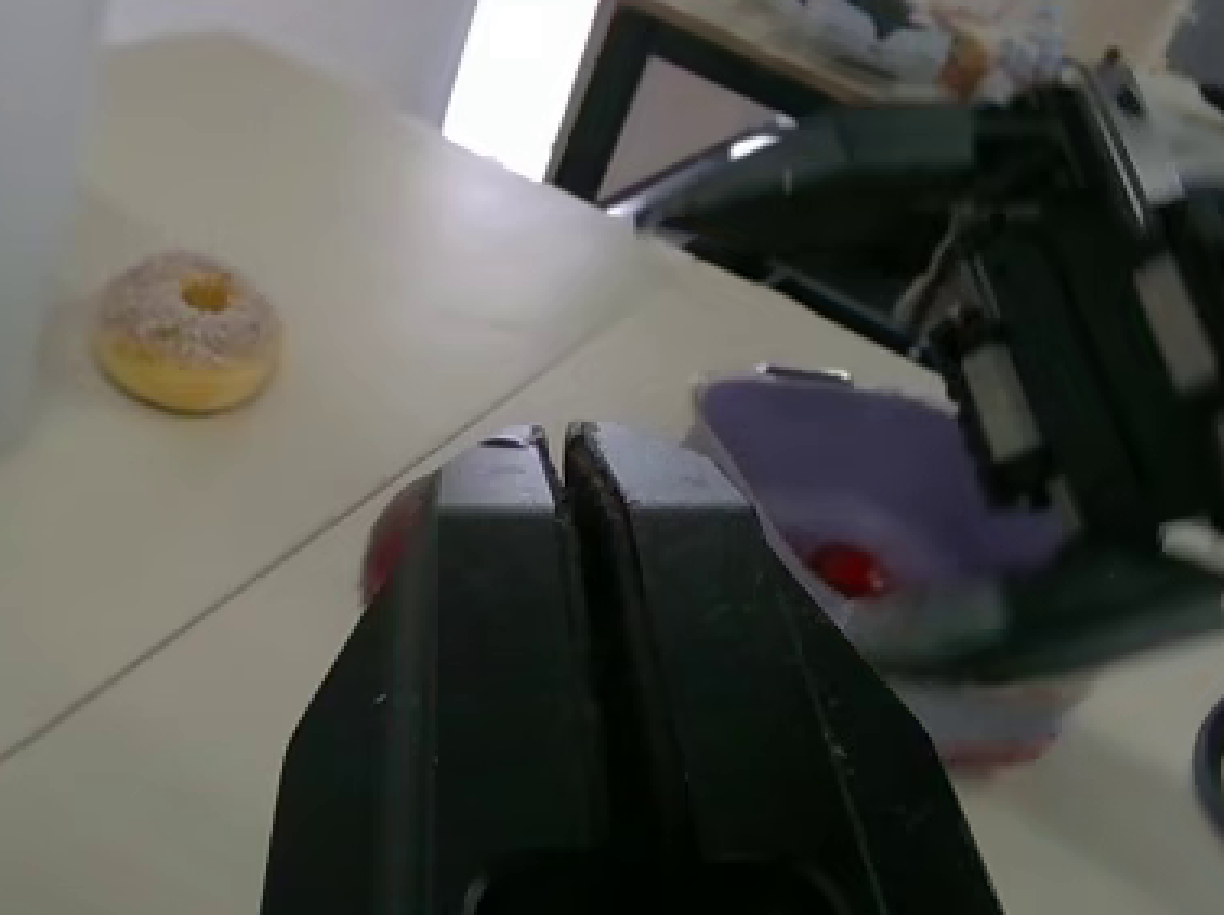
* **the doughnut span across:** 0.073 meters
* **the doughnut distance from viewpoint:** 0.493 meters
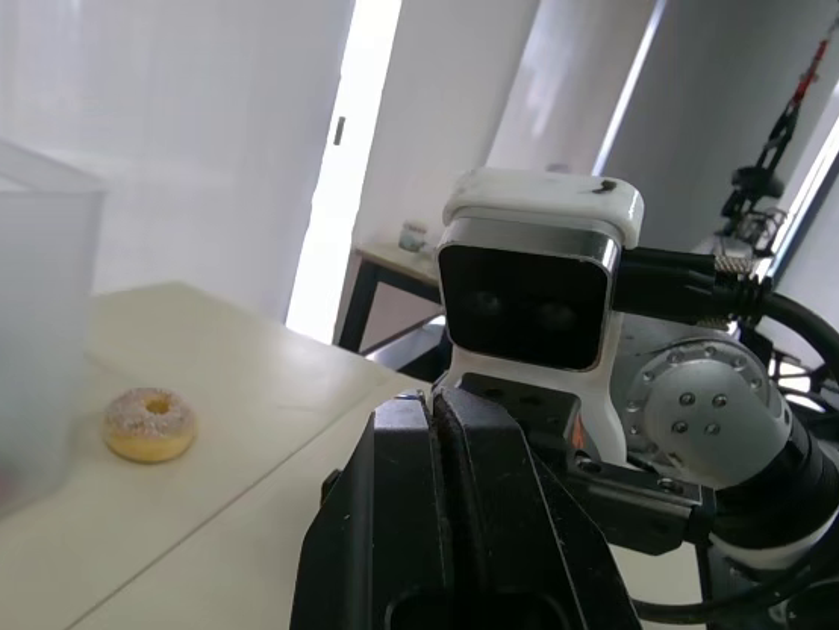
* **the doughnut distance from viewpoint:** 0.485 meters
